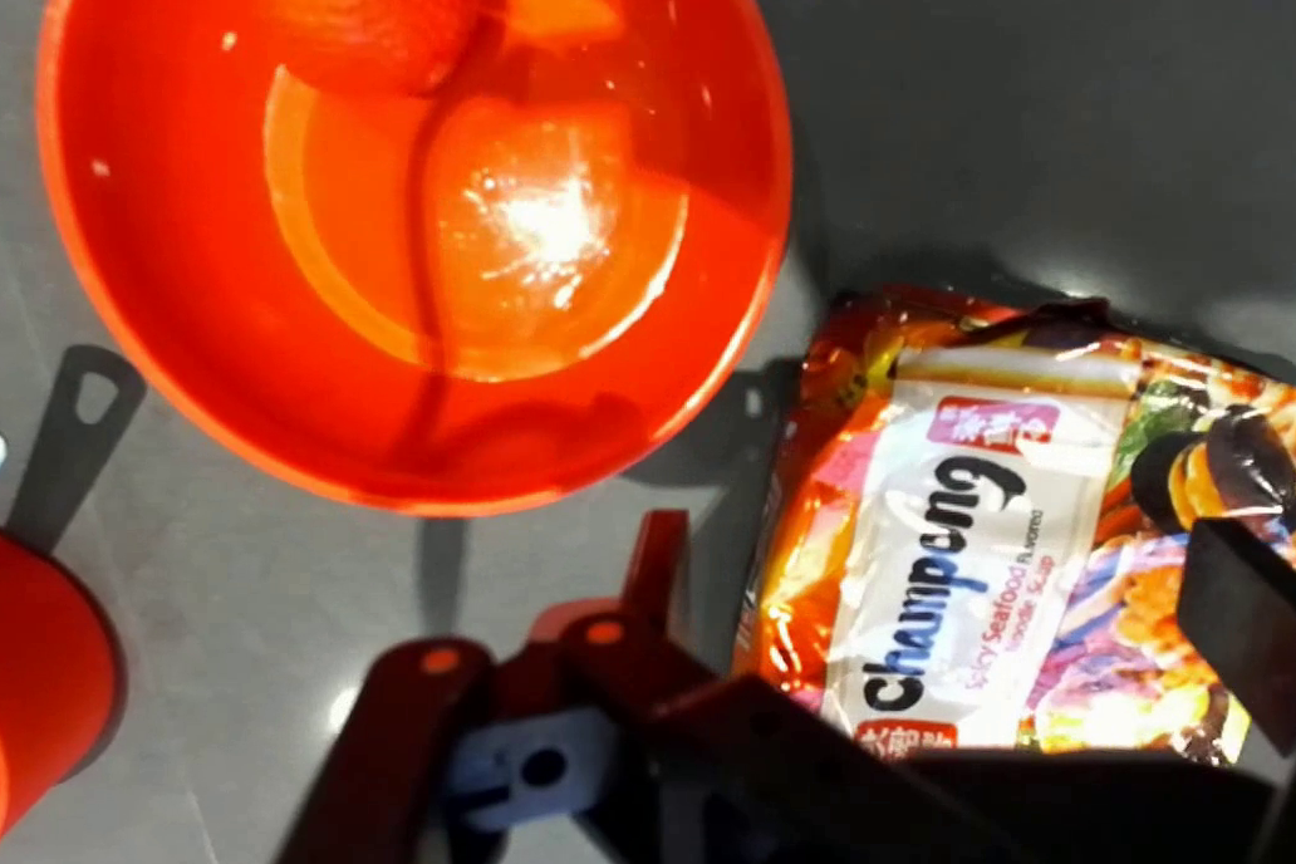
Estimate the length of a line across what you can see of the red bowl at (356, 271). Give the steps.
Physical size ≈ 13.8 cm
Edges: (70, 258), (780, 258)
Size in pixels = 780 - 70 = 710 px
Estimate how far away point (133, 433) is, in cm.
24.4
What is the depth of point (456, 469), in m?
0.211
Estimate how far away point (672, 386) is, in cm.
19.8
